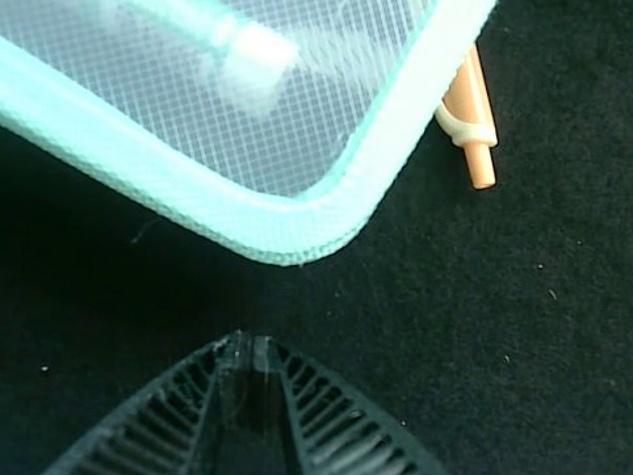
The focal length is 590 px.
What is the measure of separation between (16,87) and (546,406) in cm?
15.4

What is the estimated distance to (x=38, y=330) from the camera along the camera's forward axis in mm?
148

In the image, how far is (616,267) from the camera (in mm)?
178

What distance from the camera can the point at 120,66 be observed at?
0.158m

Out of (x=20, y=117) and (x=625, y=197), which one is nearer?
(x=20, y=117)

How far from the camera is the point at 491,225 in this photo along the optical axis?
0.570ft

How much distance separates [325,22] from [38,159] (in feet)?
0.283

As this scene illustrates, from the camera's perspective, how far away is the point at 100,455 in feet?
0.298

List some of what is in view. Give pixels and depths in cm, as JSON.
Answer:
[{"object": "orange stick", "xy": [476, 130], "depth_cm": 16.6}, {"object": "pale tube", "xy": [206, 30], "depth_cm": 16.3}]

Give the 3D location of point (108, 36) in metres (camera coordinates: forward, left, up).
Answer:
(0.159, 0.056, 0.054)

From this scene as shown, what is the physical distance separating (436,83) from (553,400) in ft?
0.309

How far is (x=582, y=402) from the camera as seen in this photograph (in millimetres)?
170

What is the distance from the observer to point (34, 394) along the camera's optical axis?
14.5 centimetres

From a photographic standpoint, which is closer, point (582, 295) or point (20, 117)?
point (20, 117)

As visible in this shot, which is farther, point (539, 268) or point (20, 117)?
point (539, 268)

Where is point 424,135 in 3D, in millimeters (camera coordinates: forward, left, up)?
(175, -31, 29)

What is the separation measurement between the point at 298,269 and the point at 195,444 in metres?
0.072

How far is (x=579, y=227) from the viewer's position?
178mm
